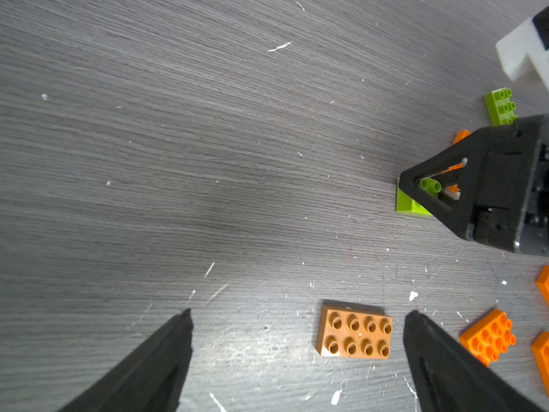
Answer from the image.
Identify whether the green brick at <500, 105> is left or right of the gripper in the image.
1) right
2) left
1
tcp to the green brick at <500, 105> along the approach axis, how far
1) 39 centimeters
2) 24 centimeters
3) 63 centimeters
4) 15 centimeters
2
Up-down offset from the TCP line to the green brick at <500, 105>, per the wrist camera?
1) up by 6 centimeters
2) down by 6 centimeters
1
